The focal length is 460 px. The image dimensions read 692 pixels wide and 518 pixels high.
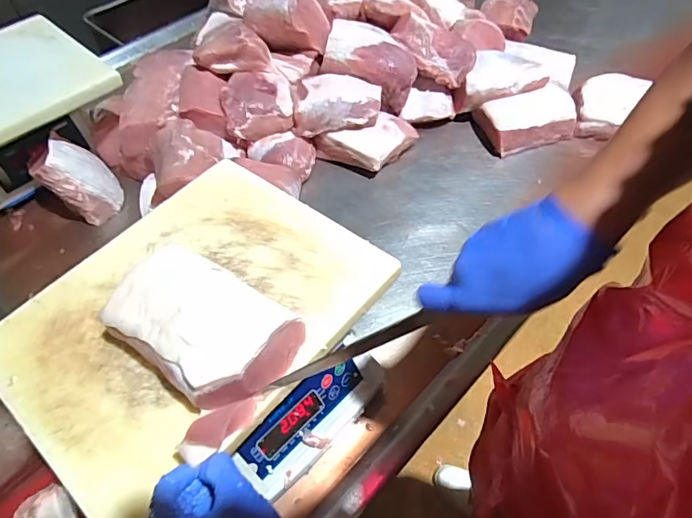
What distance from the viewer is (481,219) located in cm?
80.9

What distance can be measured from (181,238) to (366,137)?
429 mm

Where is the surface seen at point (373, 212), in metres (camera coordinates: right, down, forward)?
(0.048, -0.081, 0.820)

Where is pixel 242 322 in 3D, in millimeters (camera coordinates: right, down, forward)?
(-98, 60, 430)

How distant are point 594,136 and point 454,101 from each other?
281 mm

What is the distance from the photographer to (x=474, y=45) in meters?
0.944

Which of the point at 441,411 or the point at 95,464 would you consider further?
the point at 441,411

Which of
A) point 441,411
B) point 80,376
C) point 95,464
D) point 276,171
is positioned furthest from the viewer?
point 276,171

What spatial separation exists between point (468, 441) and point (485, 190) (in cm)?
88.0

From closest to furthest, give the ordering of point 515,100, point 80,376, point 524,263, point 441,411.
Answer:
point 524,263, point 80,376, point 441,411, point 515,100

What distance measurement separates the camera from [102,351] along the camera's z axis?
1.567 ft

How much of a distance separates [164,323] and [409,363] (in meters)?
0.352

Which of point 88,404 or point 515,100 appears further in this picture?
point 515,100

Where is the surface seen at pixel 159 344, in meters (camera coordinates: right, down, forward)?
(-0.172, 0.080, 0.420)

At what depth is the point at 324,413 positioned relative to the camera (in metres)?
0.531

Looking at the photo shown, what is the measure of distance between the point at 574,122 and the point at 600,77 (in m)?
0.123

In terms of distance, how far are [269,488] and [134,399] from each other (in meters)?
0.178

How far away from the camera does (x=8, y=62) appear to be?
84.8 cm

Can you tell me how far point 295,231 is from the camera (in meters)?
0.557

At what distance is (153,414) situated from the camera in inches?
16.84

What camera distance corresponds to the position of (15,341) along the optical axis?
491 millimetres

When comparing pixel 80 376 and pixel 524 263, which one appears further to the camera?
pixel 80 376

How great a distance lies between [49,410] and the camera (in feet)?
1.438
